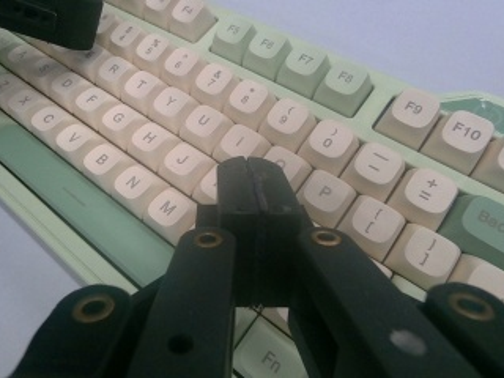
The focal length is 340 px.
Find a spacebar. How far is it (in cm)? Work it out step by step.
Pixel: (133, 248)
Edges: (65, 218), (92, 184)
Size in pixels = √((92 − 65)² + (218 − 184)²) = 43 px
Actual size ≈ 1.7 cm
Distance from the camera = focal length × actual size ÷ size in pixels = 340 × 1.7 ÷ 43 = 13.4 cm
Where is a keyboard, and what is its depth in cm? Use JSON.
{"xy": [93, 133], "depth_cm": 14.9}
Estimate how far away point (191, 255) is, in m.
0.07
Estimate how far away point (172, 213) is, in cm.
12.5
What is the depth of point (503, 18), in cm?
19.6
